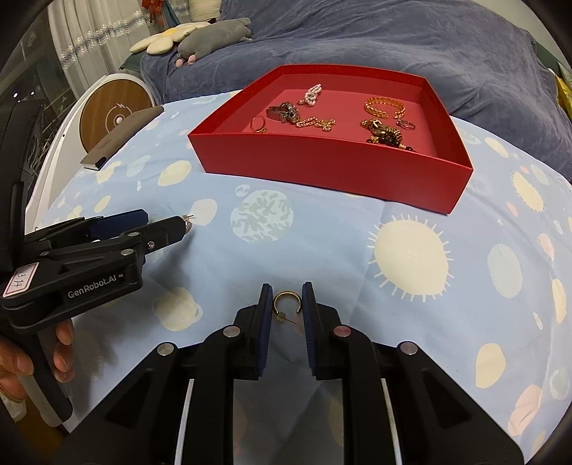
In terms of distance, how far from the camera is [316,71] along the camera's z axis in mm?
284

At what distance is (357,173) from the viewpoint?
0.152 meters

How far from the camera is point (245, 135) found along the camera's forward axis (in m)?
0.158

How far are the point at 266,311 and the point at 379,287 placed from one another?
0.244 ft

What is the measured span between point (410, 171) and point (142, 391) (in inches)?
7.15

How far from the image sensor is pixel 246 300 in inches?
5.30

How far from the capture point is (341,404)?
0.090 m

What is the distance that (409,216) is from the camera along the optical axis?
15.1cm

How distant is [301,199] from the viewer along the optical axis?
0.570 ft

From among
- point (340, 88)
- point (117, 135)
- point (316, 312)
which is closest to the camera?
point (316, 312)

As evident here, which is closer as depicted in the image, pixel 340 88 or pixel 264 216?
pixel 264 216

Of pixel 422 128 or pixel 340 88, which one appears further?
pixel 340 88

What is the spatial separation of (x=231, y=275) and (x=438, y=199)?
0.535 ft

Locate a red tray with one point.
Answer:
[322,161]

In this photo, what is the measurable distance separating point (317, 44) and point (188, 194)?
0.845m

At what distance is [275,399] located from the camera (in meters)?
0.097

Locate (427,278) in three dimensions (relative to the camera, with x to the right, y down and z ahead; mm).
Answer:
(94, 31, 123)

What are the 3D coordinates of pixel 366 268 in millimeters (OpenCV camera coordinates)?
(52, 24, 135)
